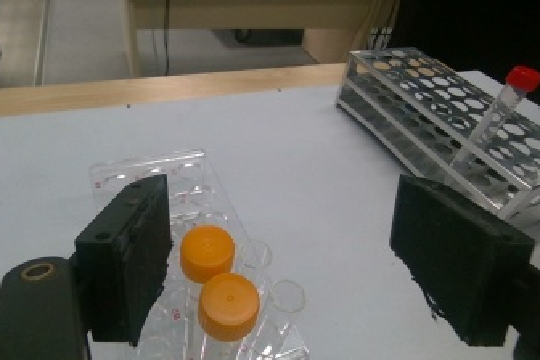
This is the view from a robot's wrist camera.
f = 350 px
Q: If the red cap @ (x=523, y=77) tows the orange cap @ (x=227, y=301) behind it, which way is the pair heading in the image, left or right?
A: right
Q: Suppose an object were set at the exact midpoint of the red cap @ (x=523, y=77) and the orange cap @ (x=227, y=301). Would it show up left of the red cap @ (x=523, y=77) in the image?
A: yes
Q: Rotating the picture 90 degrees counterclockwise, which would sit farther left, the red cap @ (x=523, y=77) or the orange cap @ (x=227, y=301)?
A: the red cap
Q: With equal real widths, which would appear narrower in the image: the orange cap @ (x=227, y=301) or the red cap @ (x=523, y=77)?
A: the red cap
